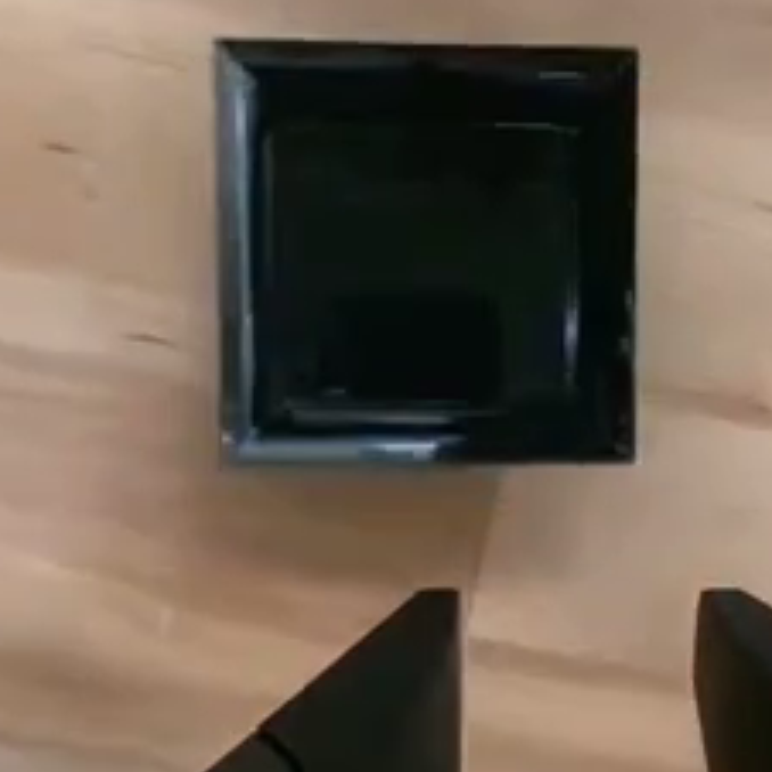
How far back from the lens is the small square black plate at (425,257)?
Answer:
Estimated at 177 mm.
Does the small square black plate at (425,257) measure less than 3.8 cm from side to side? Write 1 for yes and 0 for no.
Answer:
0
